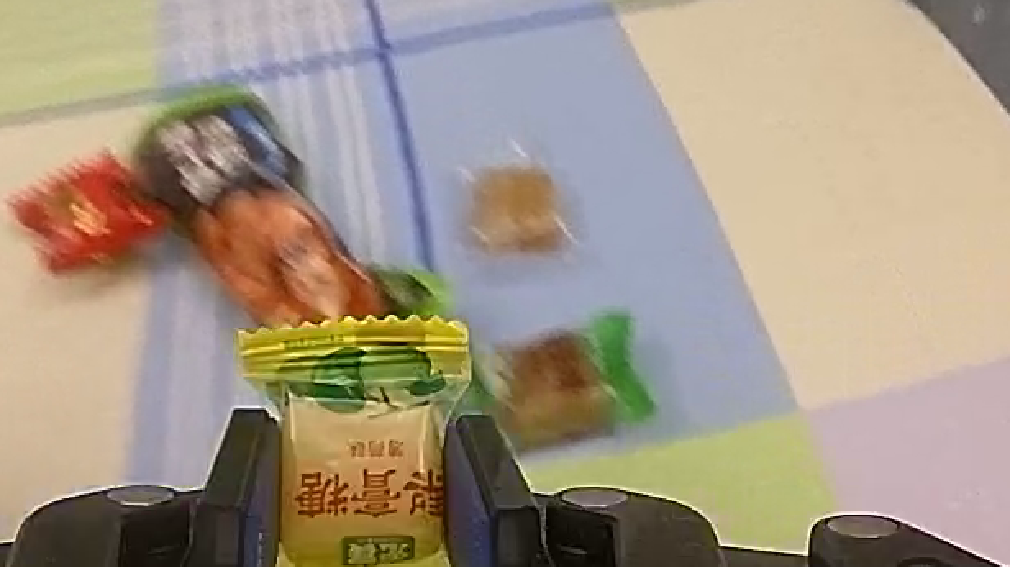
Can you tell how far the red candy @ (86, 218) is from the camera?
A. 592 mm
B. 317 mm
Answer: B
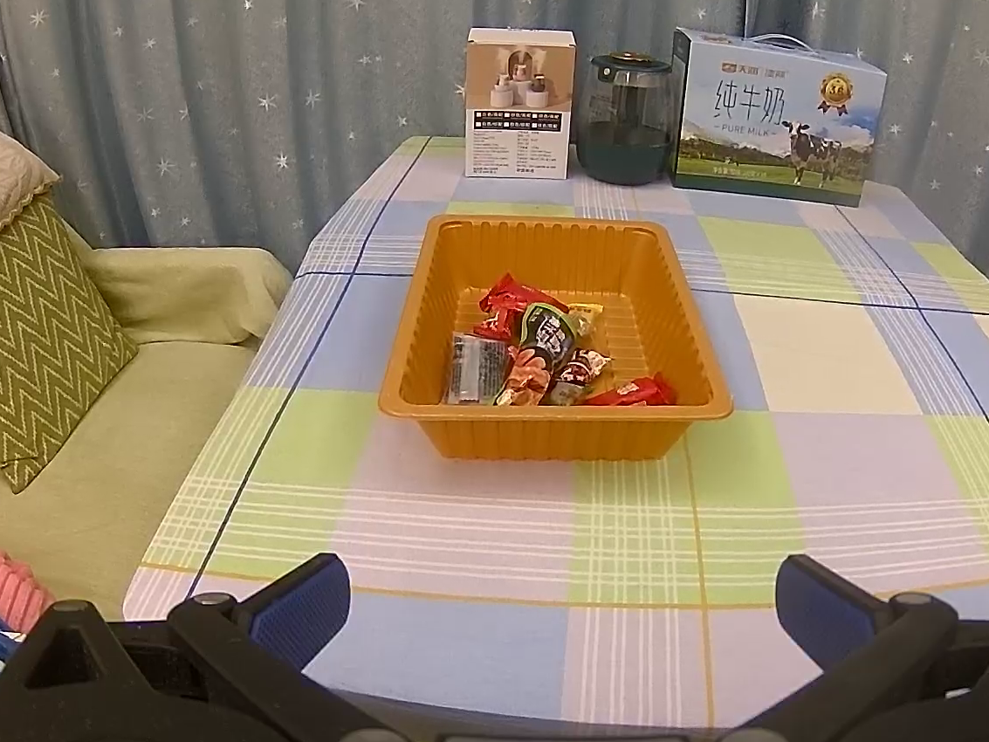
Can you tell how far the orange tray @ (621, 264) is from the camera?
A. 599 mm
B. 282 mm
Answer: A
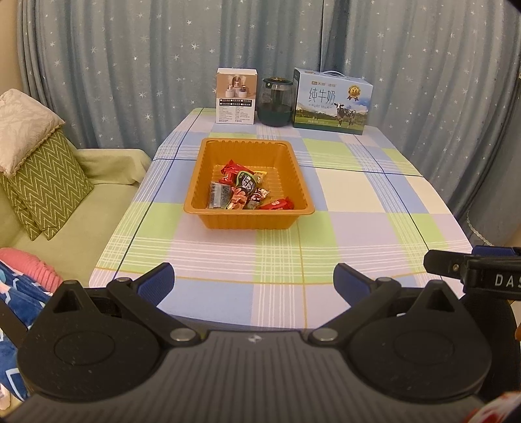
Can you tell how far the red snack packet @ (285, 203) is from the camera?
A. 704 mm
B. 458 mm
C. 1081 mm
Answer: B
